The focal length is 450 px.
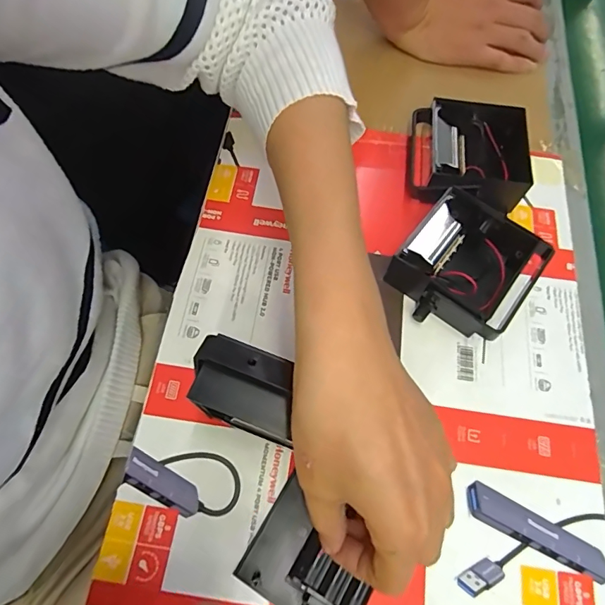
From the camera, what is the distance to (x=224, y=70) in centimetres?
26.3

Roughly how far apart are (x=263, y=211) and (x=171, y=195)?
0.818 m

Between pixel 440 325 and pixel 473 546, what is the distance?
15.2cm

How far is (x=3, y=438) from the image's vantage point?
0.259 metres

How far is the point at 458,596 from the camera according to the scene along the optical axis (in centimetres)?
27.7

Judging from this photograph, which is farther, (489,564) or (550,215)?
(550,215)

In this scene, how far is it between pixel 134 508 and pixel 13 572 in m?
0.112

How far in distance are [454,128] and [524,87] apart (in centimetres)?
13.2

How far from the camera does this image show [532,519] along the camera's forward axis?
0.296 m

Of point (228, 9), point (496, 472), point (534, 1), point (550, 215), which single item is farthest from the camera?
point (534, 1)

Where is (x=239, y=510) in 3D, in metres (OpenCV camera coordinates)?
(-0.041, 0.135, 0.294)

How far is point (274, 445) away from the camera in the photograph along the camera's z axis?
31.0cm

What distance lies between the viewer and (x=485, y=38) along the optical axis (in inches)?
17.83

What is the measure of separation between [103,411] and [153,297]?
0.137m

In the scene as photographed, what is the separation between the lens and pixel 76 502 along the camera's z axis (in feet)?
1.117

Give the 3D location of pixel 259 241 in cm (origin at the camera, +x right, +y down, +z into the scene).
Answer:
(-3.6, -5.1, 37.5)

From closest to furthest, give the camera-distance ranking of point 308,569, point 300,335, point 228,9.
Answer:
point 300,335
point 228,9
point 308,569

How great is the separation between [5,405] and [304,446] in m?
0.171

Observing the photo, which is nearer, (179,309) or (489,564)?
(489,564)

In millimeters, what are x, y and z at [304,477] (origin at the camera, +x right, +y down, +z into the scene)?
(1, 83, 213)

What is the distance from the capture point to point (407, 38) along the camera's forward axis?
1.508 ft

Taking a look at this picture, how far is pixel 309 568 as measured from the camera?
267 millimetres

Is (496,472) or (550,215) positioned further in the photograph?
(550,215)
